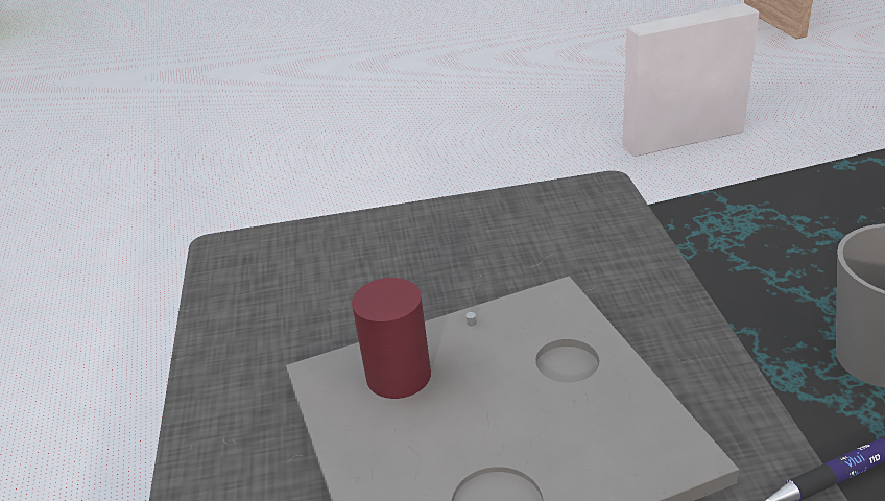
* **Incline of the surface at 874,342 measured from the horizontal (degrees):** 81 degrees
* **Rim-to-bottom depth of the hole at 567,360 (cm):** 0.6 cm
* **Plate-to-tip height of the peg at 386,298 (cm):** 6.4 cm
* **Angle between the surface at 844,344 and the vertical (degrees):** 9 degrees
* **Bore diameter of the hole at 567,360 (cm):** 4.1 cm
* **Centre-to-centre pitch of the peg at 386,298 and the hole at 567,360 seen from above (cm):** 11.0 cm
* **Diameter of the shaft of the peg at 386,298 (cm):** 4.2 cm
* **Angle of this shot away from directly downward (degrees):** 55 degrees
